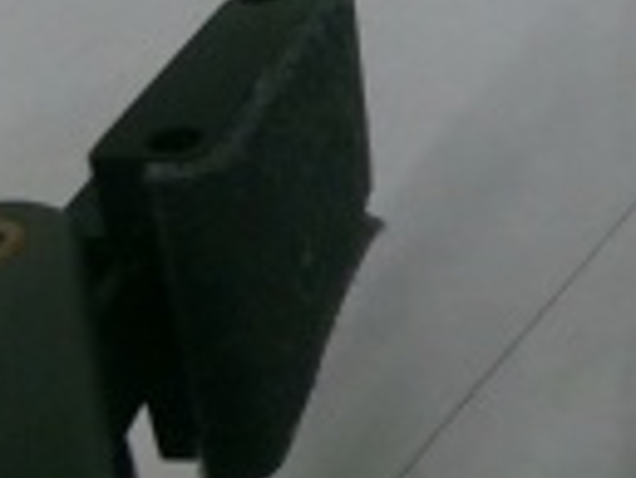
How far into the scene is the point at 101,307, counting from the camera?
About 3.2in.
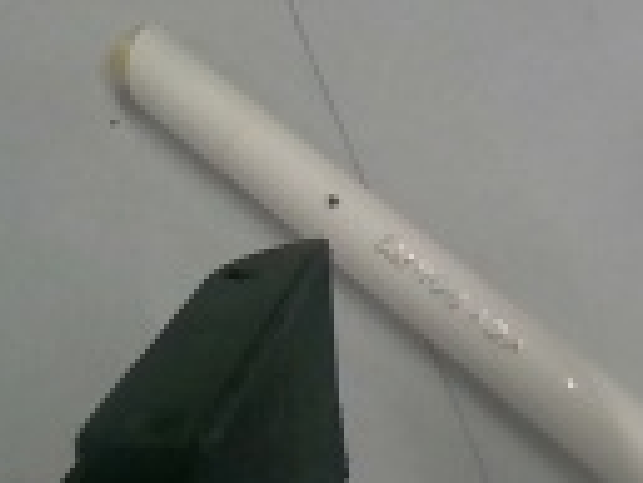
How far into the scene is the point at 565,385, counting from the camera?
About 6.3in.
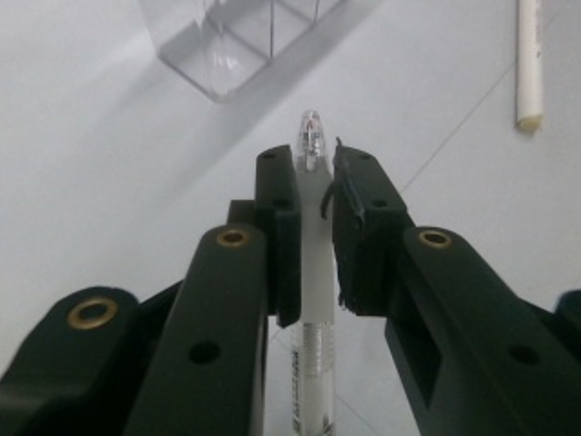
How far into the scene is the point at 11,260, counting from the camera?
About 7.2in.
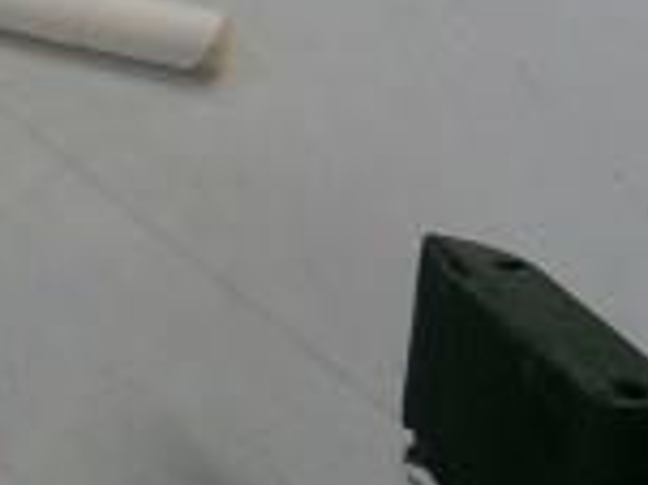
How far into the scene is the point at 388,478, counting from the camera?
About 5.6in.
